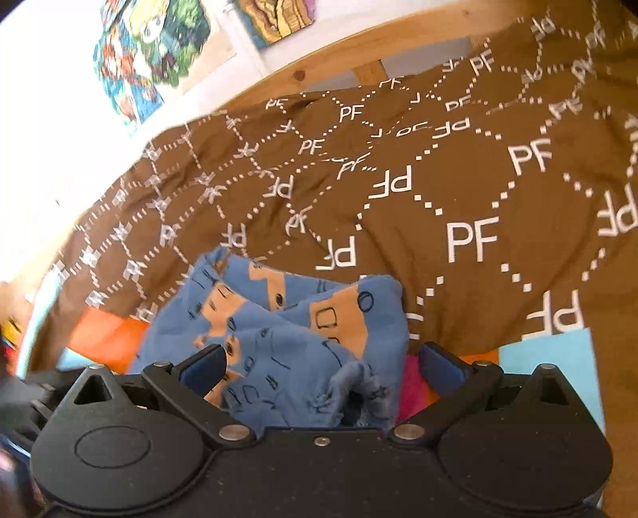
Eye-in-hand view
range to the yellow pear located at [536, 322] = No yellow pear in this image
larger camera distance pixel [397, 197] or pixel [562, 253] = Pixel [397, 197]
